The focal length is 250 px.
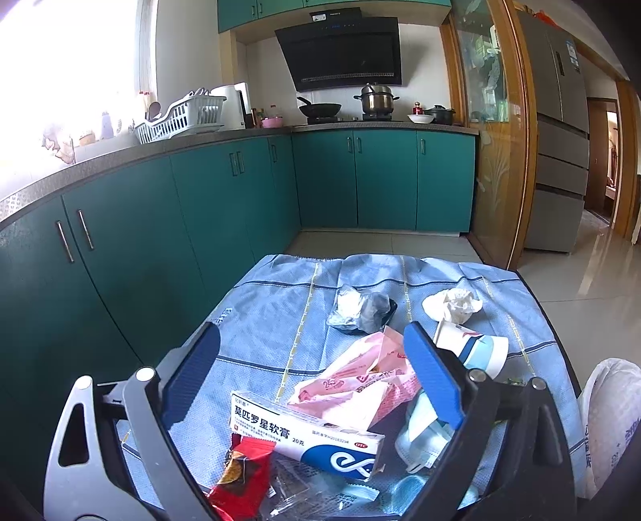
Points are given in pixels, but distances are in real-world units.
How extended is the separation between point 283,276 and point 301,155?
1386 millimetres

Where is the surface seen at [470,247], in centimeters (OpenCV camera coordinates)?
(109.7, -7.0, 143.3)

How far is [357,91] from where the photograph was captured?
166.9 cm

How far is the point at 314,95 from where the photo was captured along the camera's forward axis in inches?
69.74

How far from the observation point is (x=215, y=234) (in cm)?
87.0

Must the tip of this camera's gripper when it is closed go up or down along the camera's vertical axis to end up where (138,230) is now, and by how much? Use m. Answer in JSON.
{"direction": "up", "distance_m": 0.107}

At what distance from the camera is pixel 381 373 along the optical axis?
0.21 m

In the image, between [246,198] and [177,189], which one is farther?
[246,198]

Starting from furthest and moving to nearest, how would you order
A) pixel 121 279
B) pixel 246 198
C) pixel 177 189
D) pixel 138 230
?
1. pixel 246 198
2. pixel 177 189
3. pixel 138 230
4. pixel 121 279

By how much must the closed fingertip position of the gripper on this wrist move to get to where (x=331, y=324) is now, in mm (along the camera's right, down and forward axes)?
(26, 50, 177)

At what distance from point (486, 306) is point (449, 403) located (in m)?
0.32

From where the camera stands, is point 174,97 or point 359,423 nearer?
point 359,423

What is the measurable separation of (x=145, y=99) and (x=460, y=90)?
216.1 cm

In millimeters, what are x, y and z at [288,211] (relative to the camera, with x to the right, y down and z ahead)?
(-147, -304, 1568)

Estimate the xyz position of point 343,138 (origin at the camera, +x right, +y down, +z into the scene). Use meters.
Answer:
(0.214, -0.784, 1.478)

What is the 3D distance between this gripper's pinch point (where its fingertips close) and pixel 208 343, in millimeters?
56

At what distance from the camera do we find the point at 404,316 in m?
0.32

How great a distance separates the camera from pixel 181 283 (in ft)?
2.30

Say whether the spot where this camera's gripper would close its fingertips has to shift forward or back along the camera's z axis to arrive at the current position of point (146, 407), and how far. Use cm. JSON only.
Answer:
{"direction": "back", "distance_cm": 8.1}

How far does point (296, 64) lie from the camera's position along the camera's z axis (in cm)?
152.0

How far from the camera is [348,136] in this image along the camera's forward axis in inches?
57.63

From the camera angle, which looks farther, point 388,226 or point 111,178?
point 388,226

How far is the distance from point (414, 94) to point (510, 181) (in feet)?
3.91

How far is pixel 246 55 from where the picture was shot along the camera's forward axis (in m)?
1.67

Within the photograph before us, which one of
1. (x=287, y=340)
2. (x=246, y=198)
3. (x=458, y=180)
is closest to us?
(x=287, y=340)

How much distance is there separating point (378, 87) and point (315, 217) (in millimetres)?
1093

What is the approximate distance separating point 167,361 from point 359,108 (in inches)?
83.85
